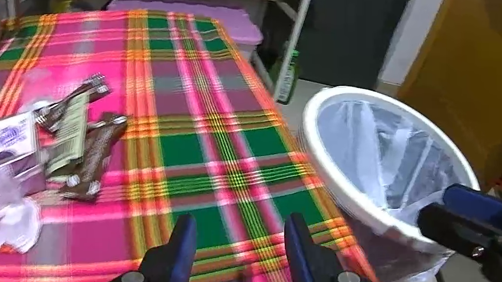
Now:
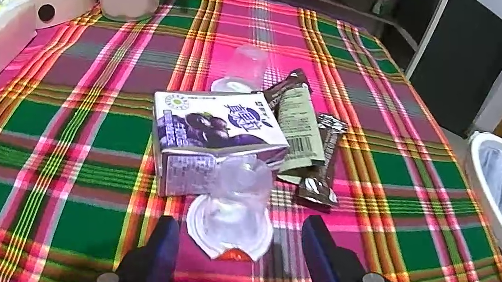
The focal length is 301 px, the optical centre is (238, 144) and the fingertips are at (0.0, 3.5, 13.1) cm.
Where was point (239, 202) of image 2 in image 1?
[21, 206]
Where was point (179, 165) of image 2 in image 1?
out of view
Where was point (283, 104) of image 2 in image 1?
[66, 113]
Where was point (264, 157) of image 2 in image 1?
[17, 166]
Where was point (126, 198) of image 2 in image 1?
out of view
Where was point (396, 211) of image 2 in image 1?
[176, 191]
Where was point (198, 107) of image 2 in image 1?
out of view
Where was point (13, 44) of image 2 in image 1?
out of view
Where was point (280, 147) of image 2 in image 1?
[27, 155]
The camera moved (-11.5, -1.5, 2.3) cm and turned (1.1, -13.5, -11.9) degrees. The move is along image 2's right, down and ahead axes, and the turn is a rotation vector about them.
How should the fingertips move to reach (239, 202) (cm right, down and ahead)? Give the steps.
In image 1: (21, 206)
Lens distortion: too large to triangulate
Depth ≈ 16.3 cm
Right of the camera = (x - centre x) · depth / focal length = (239 - 238) · 16.3 / 301 = 0.1 cm
Down from the camera = (y - centre y) · depth / focal length = (202 - 144) · 16.3 / 301 = 3.1 cm
From the fingertips = (right, down, depth) - fingertips = (0.1, 3.1, 16.3) - (0.0, 3.5, 13.1) = (0.1, -0.4, 3.2) cm
Between the fingers? no
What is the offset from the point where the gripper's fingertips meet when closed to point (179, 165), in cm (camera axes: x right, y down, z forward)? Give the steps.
In image 1: out of view, so can't triangulate
Depth ≈ 14.6 cm
Right of the camera = (x - centre x) · depth / focal length = (179 - 238) · 14.6 / 301 = -2.9 cm
Down from the camera = (y - centre y) · depth / focal length = (165 - 144) · 14.6 / 301 = 1.0 cm
From the fingertips = (right, down, depth) - fingertips = (-2.9, 1.0, 14.6) - (0.0, 3.5, 13.1) = (-2.9, -2.5, 1.5) cm
Between the fingers? no
